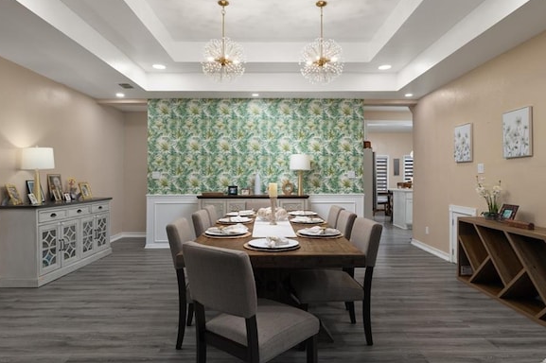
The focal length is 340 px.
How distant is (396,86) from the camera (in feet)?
16.6

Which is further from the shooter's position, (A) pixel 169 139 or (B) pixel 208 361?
(A) pixel 169 139

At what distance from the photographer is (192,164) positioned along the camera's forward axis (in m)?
5.60

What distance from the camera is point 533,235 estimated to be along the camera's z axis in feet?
8.82

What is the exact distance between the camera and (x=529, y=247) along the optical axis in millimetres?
2920

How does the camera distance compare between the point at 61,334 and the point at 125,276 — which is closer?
the point at 61,334

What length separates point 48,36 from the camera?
310 cm

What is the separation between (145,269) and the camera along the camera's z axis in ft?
13.9

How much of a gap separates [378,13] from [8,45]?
3.73 meters

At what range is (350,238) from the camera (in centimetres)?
272

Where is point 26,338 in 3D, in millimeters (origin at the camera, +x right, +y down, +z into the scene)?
(-1731, 1109, 2419)

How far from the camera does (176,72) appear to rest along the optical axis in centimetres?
499

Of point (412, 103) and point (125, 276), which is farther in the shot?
point (412, 103)

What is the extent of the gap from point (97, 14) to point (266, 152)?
3047mm

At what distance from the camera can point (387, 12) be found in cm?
358

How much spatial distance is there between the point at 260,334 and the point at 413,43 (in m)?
3.58

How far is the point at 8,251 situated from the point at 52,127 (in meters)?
1.75

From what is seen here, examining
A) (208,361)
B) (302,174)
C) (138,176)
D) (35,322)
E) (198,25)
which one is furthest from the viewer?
(138,176)

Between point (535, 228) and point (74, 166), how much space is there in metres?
5.67

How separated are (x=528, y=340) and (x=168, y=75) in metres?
5.03

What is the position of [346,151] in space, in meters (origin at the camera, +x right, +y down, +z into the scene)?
(1.21, -0.49, 5.63)

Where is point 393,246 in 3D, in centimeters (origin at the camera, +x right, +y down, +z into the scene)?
(197, 106, 562)

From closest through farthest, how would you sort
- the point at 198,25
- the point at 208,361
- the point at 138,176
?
1. the point at 208,361
2. the point at 198,25
3. the point at 138,176
